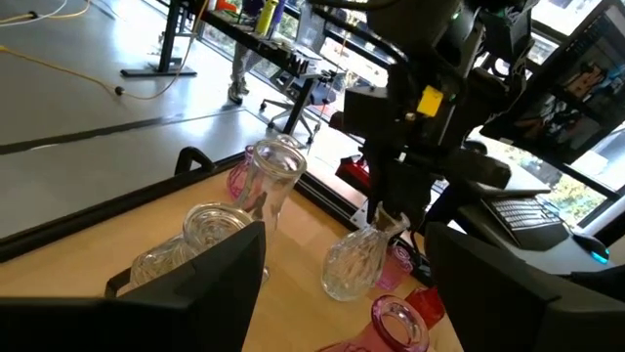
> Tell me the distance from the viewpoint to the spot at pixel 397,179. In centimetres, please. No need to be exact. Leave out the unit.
31
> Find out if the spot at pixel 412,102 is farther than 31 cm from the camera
no
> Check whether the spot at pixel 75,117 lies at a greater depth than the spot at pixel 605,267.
yes
